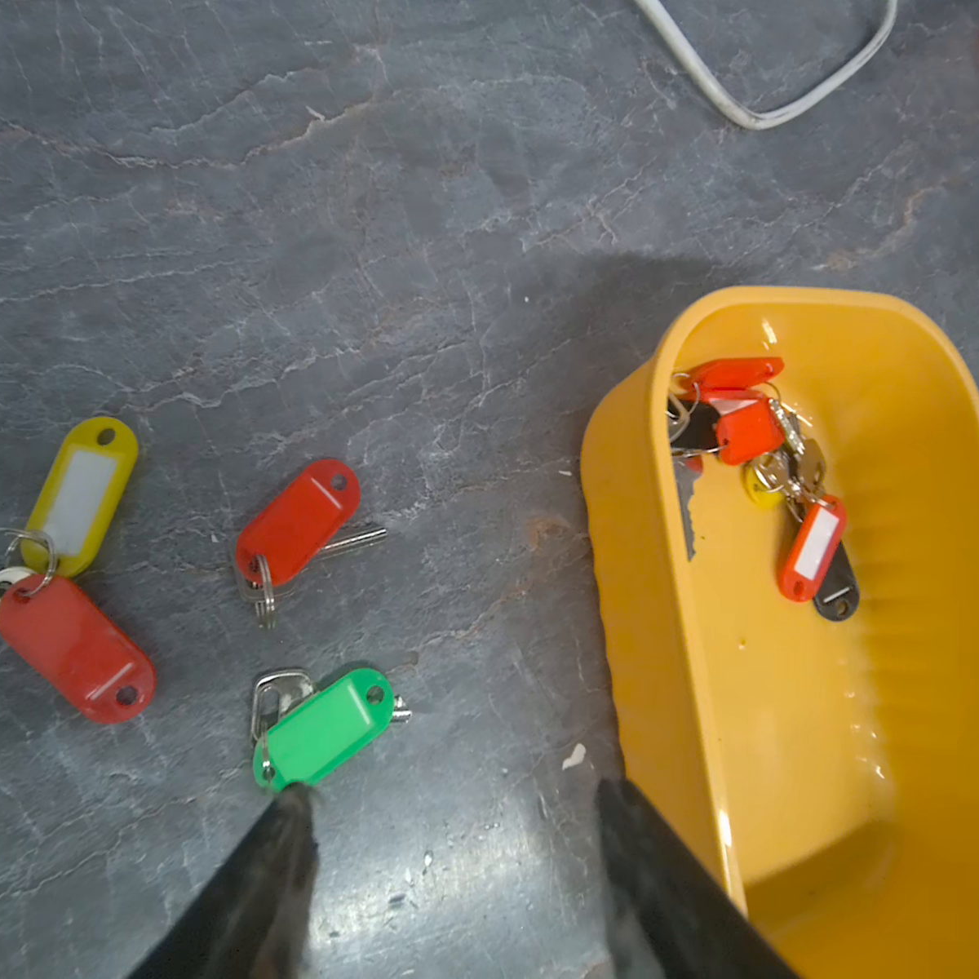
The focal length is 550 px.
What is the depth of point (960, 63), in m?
0.378
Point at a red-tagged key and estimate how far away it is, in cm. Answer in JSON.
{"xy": [61, 634], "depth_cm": 15.8}
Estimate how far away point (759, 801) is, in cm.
23.5
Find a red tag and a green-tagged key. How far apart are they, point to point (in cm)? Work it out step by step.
Red tag: at (806, 565), depth ≈ 25.1 cm
Green-tagged key: at (327, 725), depth ≈ 18.1 cm
Offset across the image ≈ 20.7 cm
Depth offset = 25.1 − 18.1 = 7.0 cm
Total distance = √(offset across the image² + depth offset²) = √(20.7² + 7.0²) = 21.9 cm
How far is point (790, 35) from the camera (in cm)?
32.2
